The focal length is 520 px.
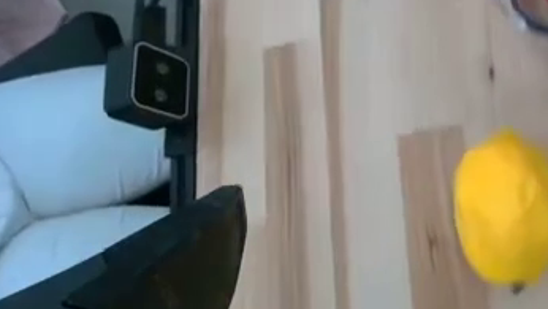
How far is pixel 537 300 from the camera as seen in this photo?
0.223m

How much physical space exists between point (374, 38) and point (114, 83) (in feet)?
0.528

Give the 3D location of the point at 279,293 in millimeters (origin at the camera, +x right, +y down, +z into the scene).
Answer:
(5, 80, 303)

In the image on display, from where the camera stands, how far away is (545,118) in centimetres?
23.4

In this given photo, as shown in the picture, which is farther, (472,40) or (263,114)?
(263,114)

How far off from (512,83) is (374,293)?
132 millimetres

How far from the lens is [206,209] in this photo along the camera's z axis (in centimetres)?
9.6

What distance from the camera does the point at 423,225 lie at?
0.854 ft

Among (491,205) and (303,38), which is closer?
(491,205)

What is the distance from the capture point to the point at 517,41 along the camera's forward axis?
0.248 meters

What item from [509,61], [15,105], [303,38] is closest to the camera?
[509,61]

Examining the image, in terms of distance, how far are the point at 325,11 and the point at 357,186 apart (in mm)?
114

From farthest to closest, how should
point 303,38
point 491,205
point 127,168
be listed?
point 127,168, point 303,38, point 491,205

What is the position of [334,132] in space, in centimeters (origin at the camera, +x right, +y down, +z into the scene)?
(3.6, -1.3, 30.0)

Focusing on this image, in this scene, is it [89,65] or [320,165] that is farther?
[89,65]

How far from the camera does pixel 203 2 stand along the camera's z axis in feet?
1.251

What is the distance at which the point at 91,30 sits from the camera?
29.99 inches

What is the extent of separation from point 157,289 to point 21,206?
685 mm

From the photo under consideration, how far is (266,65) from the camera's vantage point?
0.338m

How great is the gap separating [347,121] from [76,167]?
45.3cm

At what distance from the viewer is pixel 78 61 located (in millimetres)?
766

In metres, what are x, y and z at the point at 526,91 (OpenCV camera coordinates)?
(0.127, -0.032, 0.241)

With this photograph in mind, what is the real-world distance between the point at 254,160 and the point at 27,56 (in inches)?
24.84
